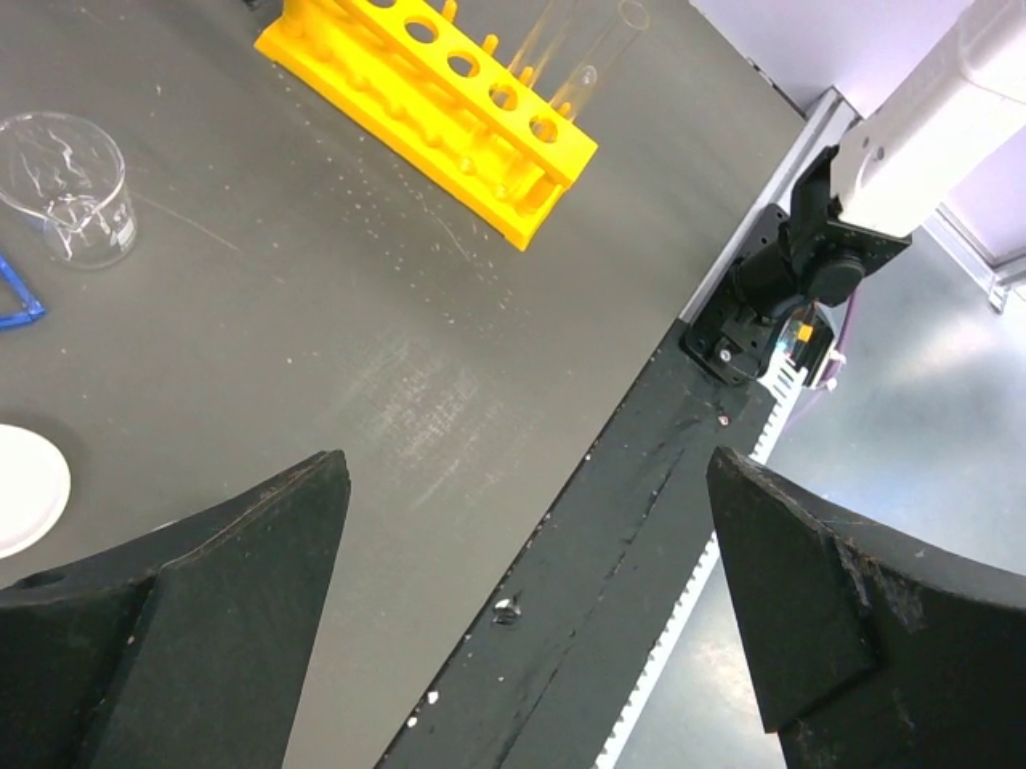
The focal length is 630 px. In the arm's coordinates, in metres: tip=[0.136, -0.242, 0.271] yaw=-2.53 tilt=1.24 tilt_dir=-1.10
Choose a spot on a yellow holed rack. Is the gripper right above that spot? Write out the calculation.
Yellow holed rack: pixel (518, 169)
Spot straight below the gripper: (365, 549)
Offset right in the picture ≈ 0.074 m
Offset up in the picture ≈ 0.257 m
Picture right, in the arm's axes = (cos(yaw), sin(yaw)) = (cos(-2.53), sin(-2.53)) = (-0.819, -0.574)
Picture up, in the arm's axes = (-sin(yaw), cos(yaw)) = (0.574, -0.819)
Move = offset right · picture right + offset up · picture up = 0.074 · (-0.819, -0.574) + 0.257 · (0.574, -0.819) = (0.087, -0.253) m
Goal = tip + move = (0.136, -0.242) + (0.087, -0.253) = (0.223, -0.495) m
Length of the move = √(0.087² + (-0.253)²) = 0.268 m
Lined up (within 0.02 m)? 0.268 ≥ 0.02, so no
